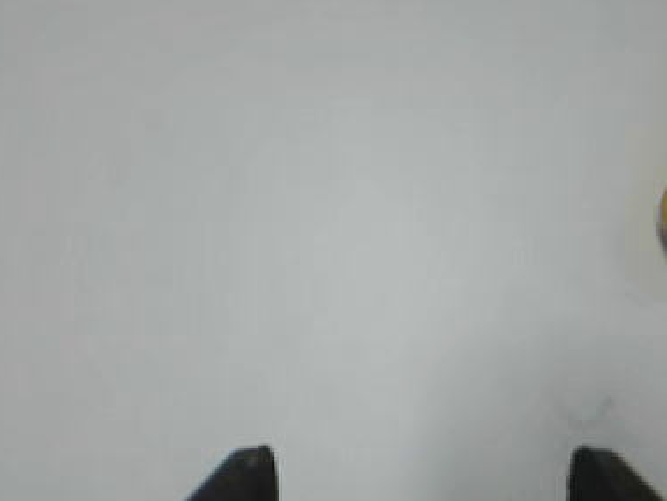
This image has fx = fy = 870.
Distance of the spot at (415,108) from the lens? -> 306 mm
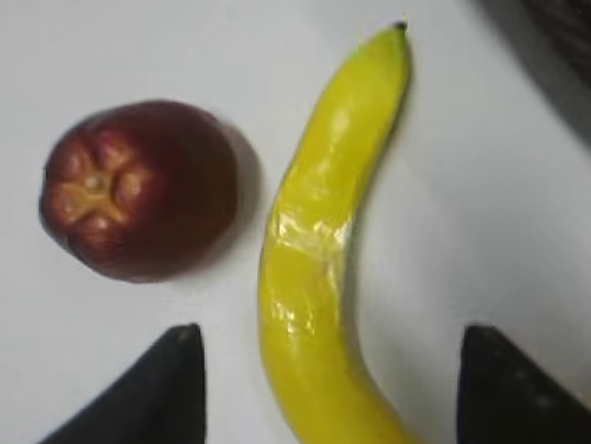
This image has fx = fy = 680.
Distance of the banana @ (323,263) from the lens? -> 250 mm
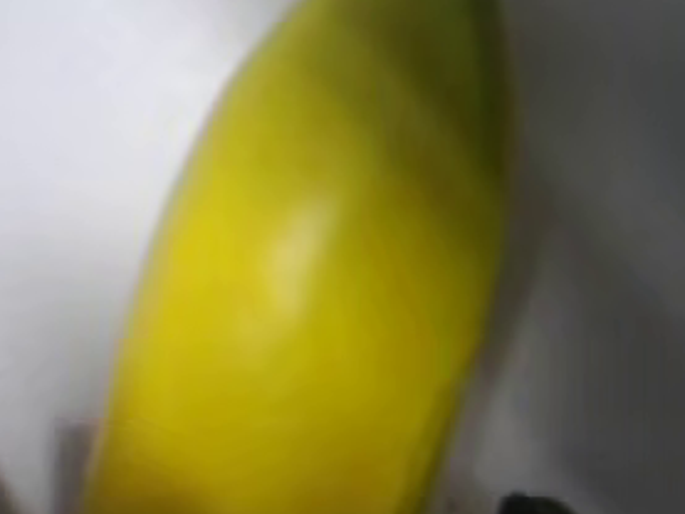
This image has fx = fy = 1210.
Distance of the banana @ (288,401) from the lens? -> 91 mm
